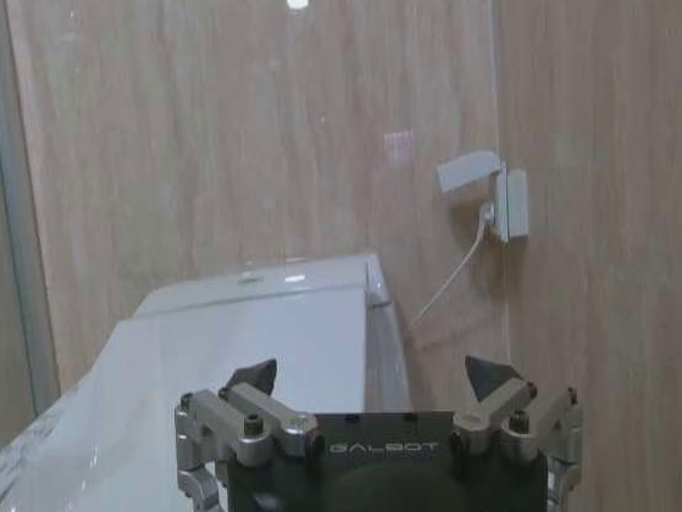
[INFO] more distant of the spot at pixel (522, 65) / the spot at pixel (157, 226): the spot at pixel (157, 226)
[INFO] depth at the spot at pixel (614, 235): 41.8 cm
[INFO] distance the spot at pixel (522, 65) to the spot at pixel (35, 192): 102.9 cm
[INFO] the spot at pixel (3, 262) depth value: 87.4 cm
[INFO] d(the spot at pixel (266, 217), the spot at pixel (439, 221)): 37.3 cm
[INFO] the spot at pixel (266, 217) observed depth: 87.0 cm
